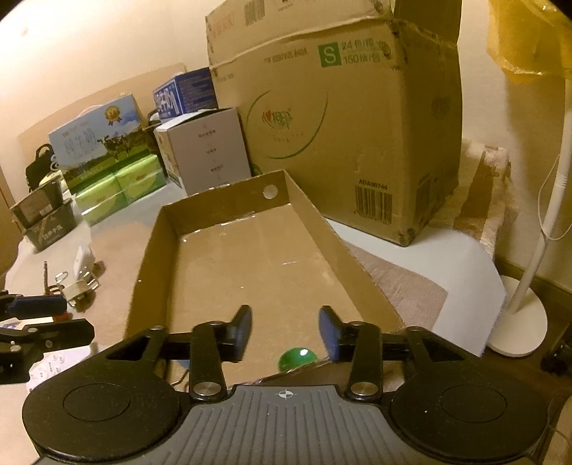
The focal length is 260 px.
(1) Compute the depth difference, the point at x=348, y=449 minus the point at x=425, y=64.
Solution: about -183 millimetres
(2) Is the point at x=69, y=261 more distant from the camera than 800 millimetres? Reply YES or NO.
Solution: NO
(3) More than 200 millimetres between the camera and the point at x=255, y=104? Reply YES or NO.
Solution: YES
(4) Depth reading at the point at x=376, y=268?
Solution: about 299 millimetres
